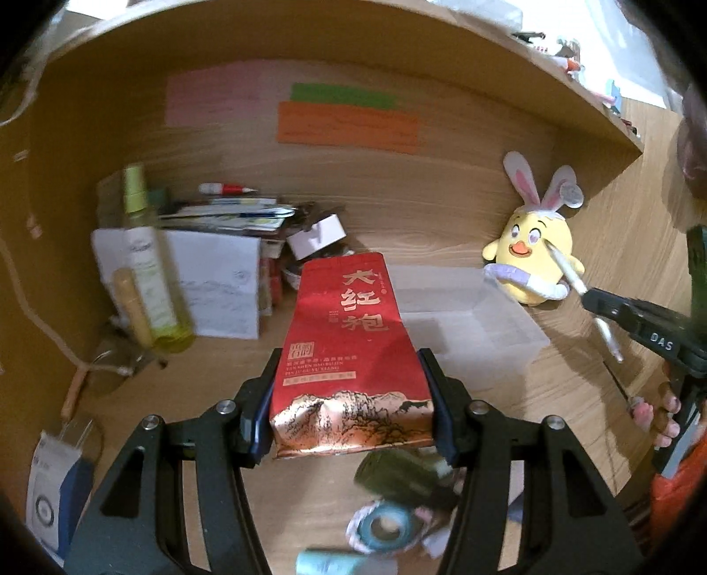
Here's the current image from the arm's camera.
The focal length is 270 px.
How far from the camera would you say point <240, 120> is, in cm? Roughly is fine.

About 30 cm.

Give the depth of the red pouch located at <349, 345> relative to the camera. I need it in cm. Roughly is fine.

About 10 cm.

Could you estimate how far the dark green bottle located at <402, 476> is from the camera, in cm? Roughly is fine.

About 17 cm.

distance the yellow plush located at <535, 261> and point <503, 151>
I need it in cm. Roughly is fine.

About 21 cm.

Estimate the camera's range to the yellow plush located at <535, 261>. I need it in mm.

About 375 mm.

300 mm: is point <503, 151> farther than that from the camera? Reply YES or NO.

YES.

